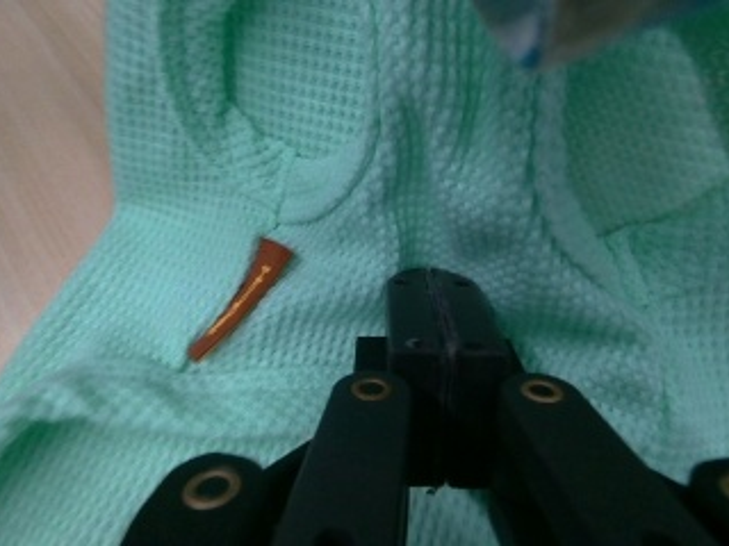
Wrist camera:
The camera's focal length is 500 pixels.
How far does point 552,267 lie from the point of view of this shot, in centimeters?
8.7 cm from the camera.
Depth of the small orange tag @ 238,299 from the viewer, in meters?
0.098 m, roughly.
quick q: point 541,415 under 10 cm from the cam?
Yes.
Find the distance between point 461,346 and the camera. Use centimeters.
Its depth is about 7.0 cm.
